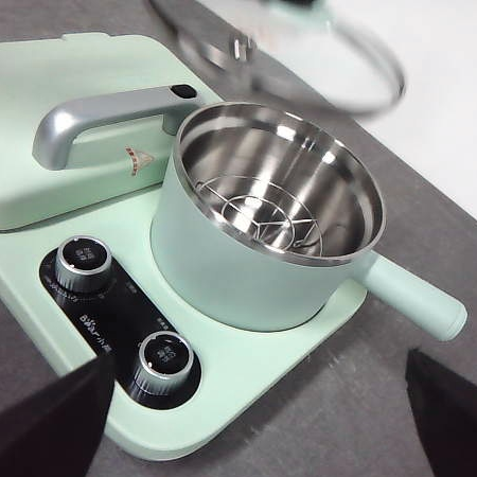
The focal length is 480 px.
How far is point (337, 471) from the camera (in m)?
0.355
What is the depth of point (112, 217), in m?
0.361
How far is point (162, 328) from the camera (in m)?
0.311
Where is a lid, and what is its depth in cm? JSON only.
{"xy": [333, 55], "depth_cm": 72.4}
